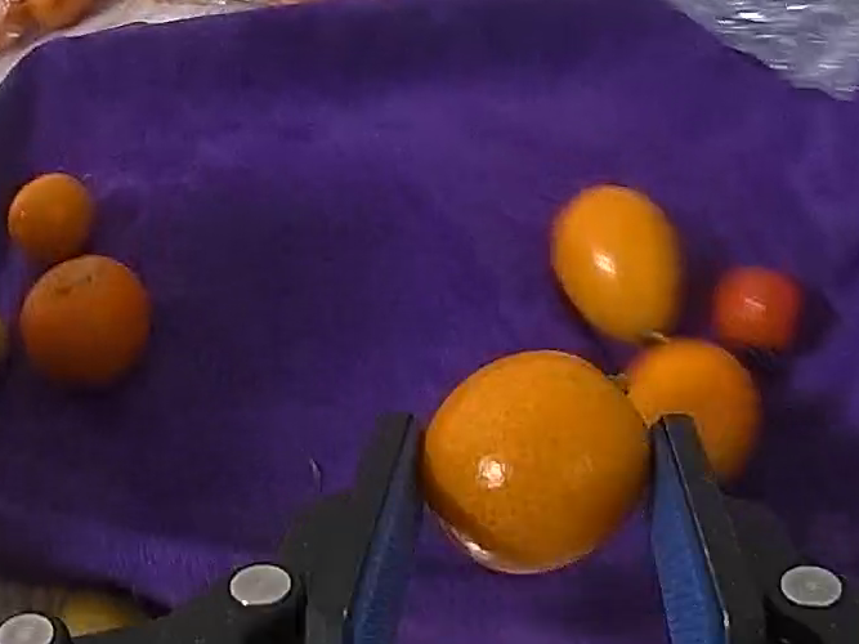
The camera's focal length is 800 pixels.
Sweeping your eyes across the image from left to right, which do you reach first, the smooth orange citrus or the small red fruit seen at (755, 307)? -> the smooth orange citrus
If the arm must stay on the far side of the small red fruit seen at (755, 307) from the smooth orange citrus, which side of the small red fruit seen at (755, 307) should it be on, left or right? -> right
Treated as a south-up map, would the smooth orange citrus lie to the south of the kumquat? -> no
Suppose the kumquat moved straight down the image without any sideways drift. Would it end up in the left half of the frame? -> no
